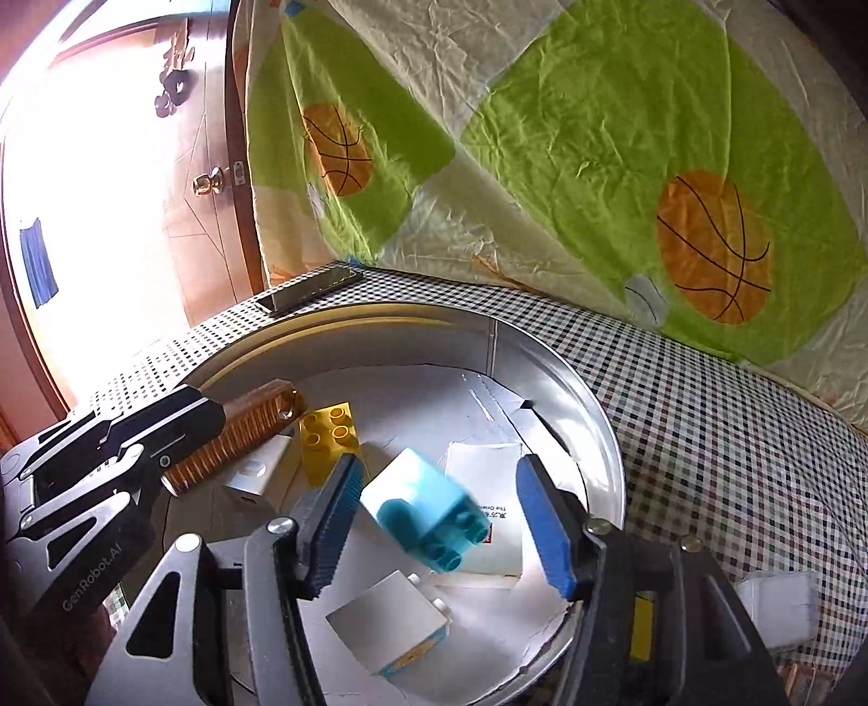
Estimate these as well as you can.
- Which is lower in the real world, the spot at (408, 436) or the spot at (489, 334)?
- It's the spot at (408, 436).
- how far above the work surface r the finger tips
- The tips are 6.1 cm up.
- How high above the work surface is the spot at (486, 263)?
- Its height is 3.2 cm.
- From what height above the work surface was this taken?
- The camera is at 16.9 cm.
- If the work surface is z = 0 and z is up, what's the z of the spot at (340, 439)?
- Its height is 4.0 cm.
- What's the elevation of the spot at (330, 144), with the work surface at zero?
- It's 20.2 cm up.
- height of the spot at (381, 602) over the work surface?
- Its height is 3.3 cm.
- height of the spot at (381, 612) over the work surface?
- It's 3.4 cm up.
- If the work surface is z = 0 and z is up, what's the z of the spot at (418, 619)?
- It's 3.4 cm up.
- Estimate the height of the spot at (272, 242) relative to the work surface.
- Its height is 3.1 cm.
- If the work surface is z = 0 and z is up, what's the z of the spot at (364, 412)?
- Its height is 0.0 cm.
